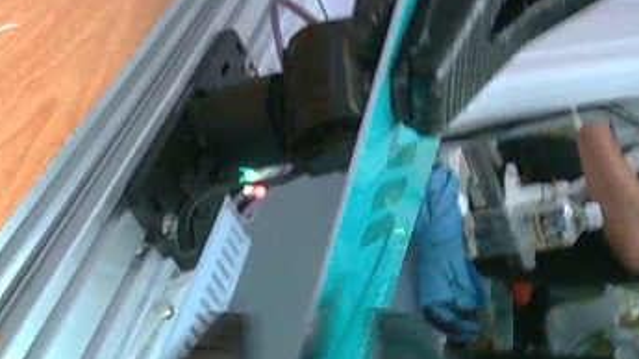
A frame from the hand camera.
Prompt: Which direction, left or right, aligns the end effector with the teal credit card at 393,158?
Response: right

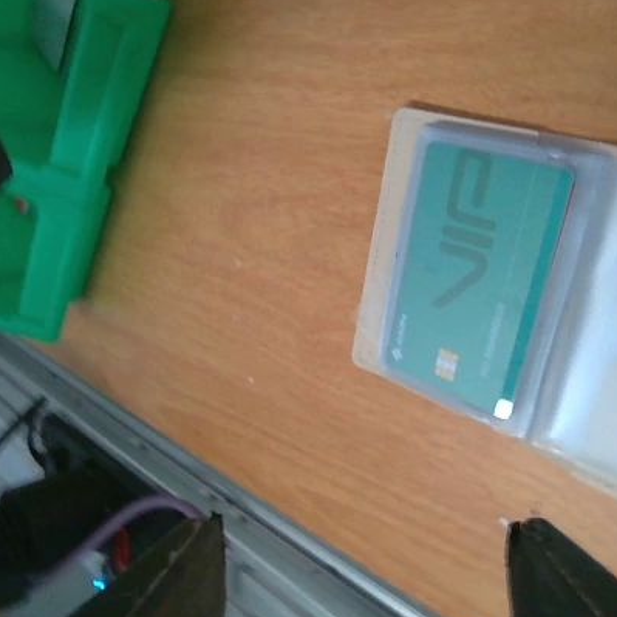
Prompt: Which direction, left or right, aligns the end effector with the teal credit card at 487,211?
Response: right

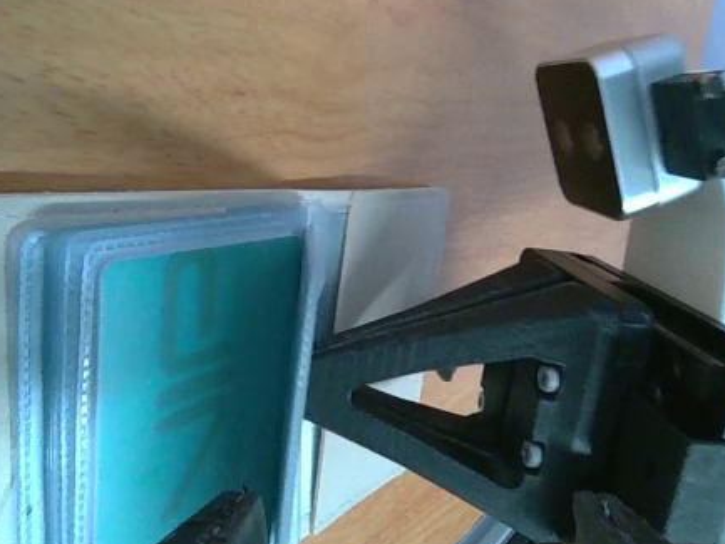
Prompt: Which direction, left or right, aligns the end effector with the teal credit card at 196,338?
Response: left

